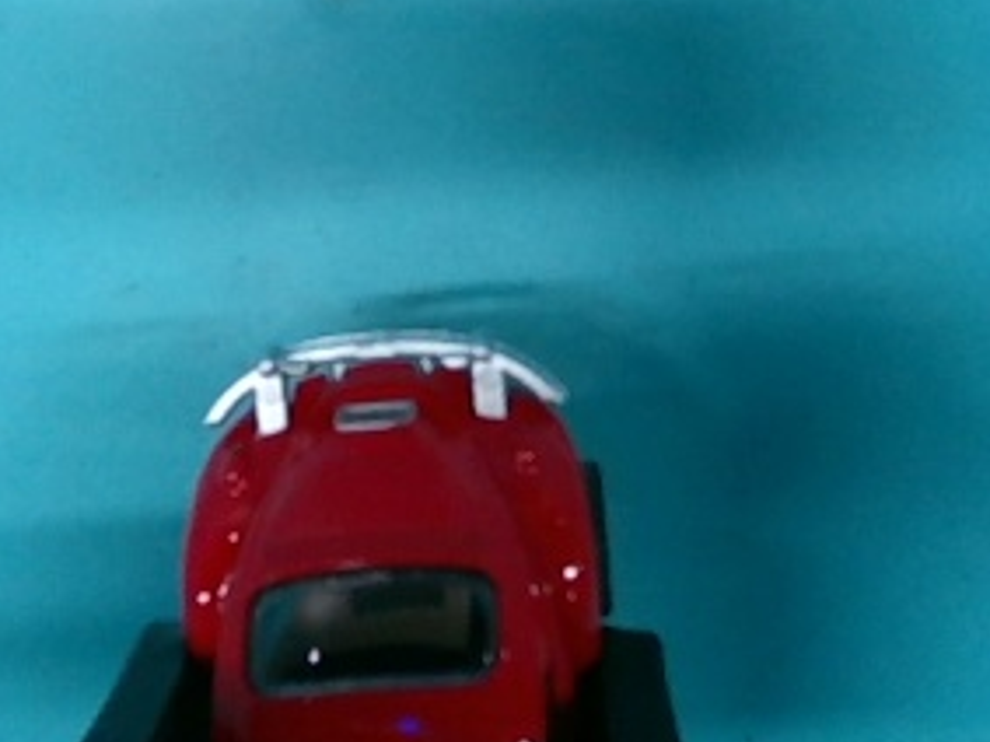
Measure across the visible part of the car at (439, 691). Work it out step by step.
Actual size ≈ 3.6 cm
Endpoints: (211, 691), (575, 691)
Size in the image = 575 - 211 = 364 px
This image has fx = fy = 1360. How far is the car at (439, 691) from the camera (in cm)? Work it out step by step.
Depth = focal length · actual size / size in the image = 1360 · 3.6 / 364 = 13.5 cm
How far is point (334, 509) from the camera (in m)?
0.140
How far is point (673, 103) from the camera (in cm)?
18.9
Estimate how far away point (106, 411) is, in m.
0.199
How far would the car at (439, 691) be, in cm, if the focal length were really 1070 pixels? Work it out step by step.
Depth = focal length · actual size / size in the image = 1070 · 3.6 / 364 = 10.6 cm
